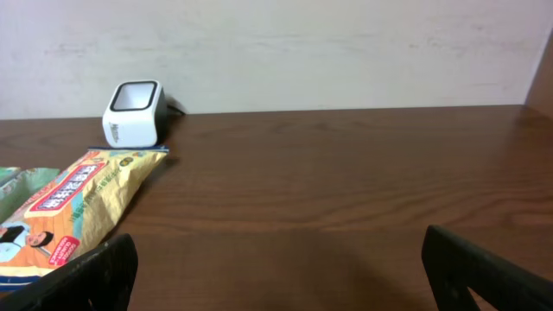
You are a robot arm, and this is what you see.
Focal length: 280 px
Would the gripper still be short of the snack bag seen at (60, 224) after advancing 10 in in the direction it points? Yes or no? No.
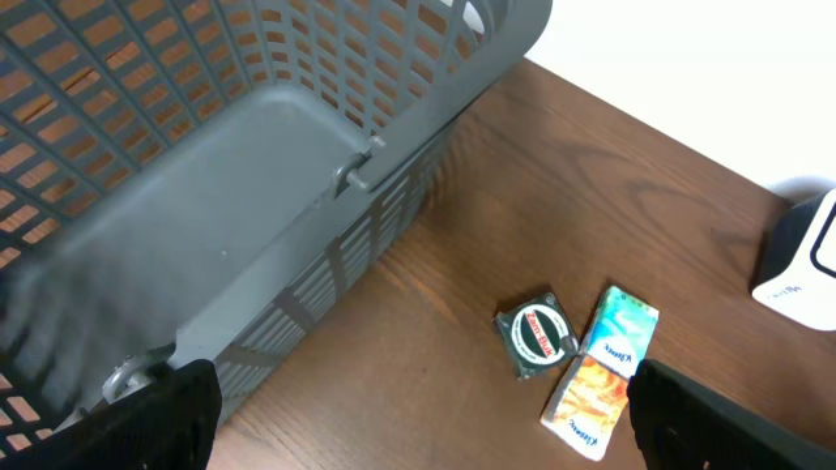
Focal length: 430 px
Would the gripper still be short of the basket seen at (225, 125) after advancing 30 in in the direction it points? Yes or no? No.
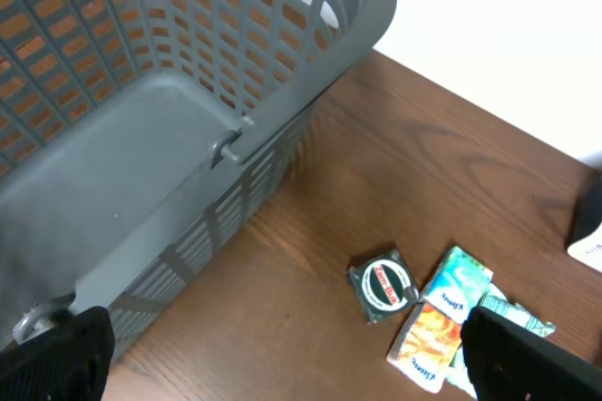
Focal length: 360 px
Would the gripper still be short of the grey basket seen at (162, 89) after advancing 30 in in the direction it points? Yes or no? No.
